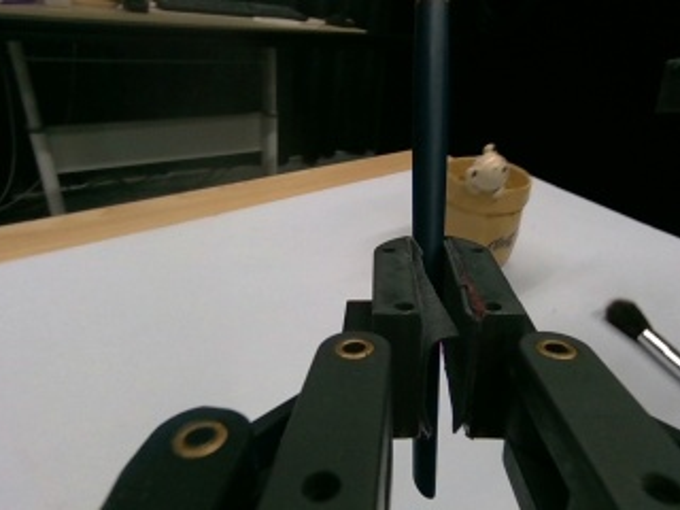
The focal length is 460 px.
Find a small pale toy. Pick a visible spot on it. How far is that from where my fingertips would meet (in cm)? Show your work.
Where the fingertips would meet: pixel (422, 286), depth ≈ 11.4 cm
Small pale toy: pixel (487, 173), depth ≈ 31.9 cm
Ahead = object depth − fingertip depth = 31.9 − 11.4 = 20.5 cm
Right of the fingertips ≈ 6.2 cm
Down from the fingertips ≈ -6.5 cm
Distance = √(ahead² + right² + down²) = √(20.5² + 6.2² + (-6.5)²) = 22.4 cm
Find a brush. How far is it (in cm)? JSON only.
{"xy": [625, 315], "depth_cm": 33.3}
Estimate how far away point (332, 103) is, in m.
1.908
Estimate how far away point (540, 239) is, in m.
0.452
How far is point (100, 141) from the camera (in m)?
1.487
